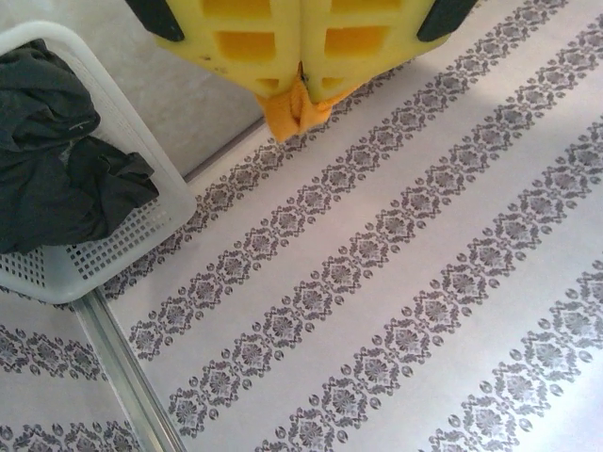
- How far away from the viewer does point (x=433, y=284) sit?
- 54.2 centimetres.
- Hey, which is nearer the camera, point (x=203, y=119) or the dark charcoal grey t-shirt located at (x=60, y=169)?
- The dark charcoal grey t-shirt located at (x=60, y=169).
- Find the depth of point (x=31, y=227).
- 49.3 centimetres.
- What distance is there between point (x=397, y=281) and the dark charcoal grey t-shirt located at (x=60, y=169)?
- 49.6 centimetres.
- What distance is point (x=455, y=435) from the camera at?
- 45.4 centimetres.
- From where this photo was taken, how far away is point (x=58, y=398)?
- 41.3 centimetres.
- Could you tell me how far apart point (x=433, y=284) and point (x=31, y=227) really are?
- 56.5 centimetres.
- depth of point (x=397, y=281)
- 55.5 centimetres.
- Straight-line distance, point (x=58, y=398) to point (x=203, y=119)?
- 45.1 centimetres.
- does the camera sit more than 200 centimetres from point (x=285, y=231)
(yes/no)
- No.
